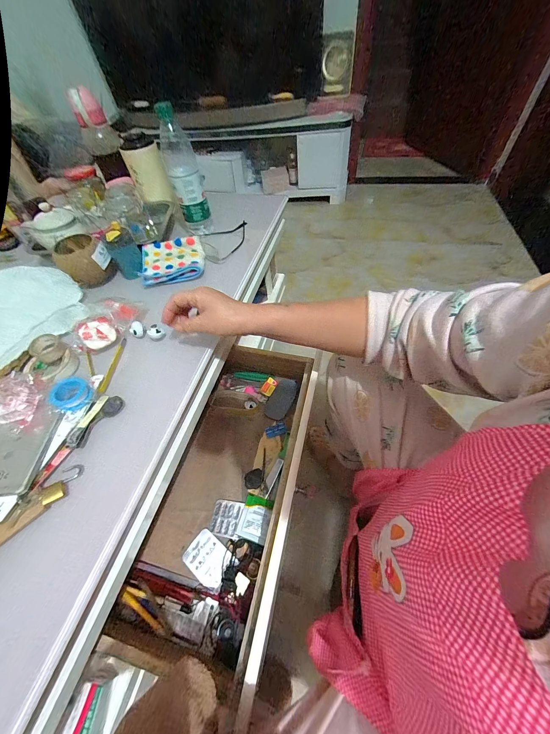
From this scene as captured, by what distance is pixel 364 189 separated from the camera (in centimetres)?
221.4

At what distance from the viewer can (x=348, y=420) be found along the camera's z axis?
0.476 m

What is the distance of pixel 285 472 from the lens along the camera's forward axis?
16.90 inches

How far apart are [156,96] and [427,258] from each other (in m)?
1.950

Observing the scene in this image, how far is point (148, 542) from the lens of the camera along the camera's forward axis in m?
0.438

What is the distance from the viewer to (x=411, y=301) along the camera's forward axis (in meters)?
0.314

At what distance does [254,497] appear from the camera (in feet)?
1.515

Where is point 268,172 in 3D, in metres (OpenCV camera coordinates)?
(-0.053, -1.487, 2.021)

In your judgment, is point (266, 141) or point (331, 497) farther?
point (266, 141)

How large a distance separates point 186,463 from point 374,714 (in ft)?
1.306

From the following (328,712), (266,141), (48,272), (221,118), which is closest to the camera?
(328,712)

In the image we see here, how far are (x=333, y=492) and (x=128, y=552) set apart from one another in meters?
0.503

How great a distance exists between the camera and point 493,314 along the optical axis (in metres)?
0.230

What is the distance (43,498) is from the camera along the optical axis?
29.3 cm

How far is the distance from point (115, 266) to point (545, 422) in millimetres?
670

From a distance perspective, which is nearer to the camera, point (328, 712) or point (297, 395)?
point (328, 712)

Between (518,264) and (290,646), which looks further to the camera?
(518,264)

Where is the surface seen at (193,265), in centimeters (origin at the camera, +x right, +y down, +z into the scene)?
(-16.1, -20.2, 52.6)

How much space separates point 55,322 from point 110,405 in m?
0.232

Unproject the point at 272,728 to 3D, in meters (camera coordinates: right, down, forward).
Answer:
(-0.003, 0.362, 0.265)

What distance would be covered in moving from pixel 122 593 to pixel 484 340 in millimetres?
570

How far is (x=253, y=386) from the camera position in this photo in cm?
60.9

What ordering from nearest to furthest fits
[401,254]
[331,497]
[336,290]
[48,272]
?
[48,272], [331,497], [336,290], [401,254]
